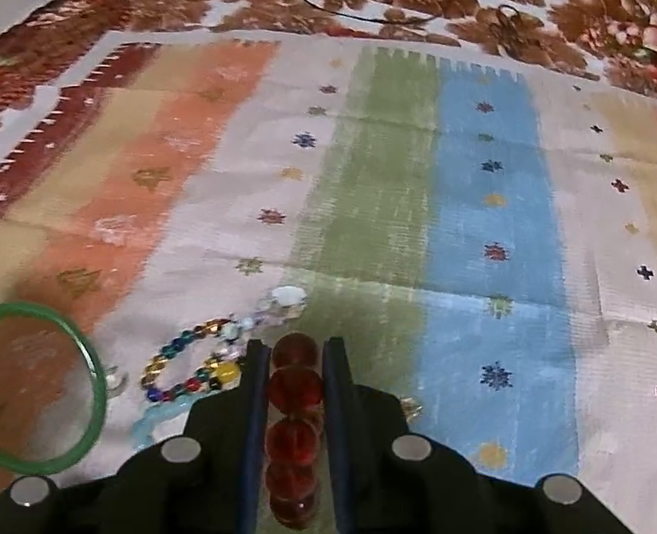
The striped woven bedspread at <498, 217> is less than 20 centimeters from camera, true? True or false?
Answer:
false
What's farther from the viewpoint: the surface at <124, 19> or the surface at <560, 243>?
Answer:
the surface at <124, 19>
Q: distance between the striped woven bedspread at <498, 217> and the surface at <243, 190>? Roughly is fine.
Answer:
around 23 centimeters
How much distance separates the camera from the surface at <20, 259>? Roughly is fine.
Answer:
around 38 centimeters
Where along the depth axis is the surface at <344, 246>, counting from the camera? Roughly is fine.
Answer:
around 40 centimeters
